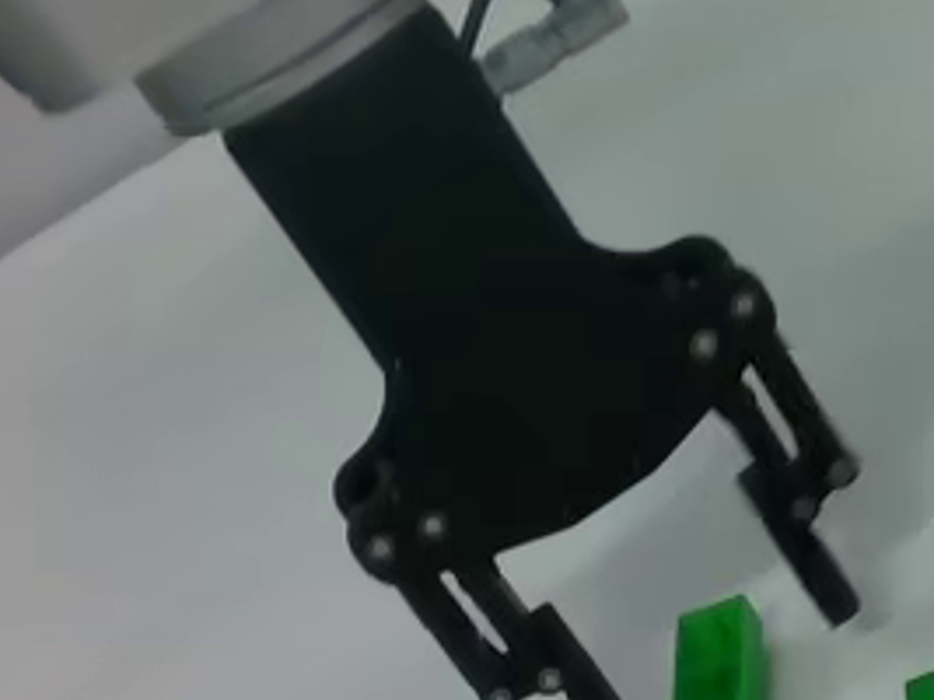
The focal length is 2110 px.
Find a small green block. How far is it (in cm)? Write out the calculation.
Pixel: (718, 670)
Opposite edges: (676, 675), (767, 675)
Span in the image = 767 - 676 = 91 px
True span ≈ 1.9 cm
Depth = focal length × true span / span in the image = 2110 × 1.9 / 91 = 44.1 cm
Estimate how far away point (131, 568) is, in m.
0.592
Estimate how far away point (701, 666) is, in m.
0.430
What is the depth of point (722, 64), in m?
0.654
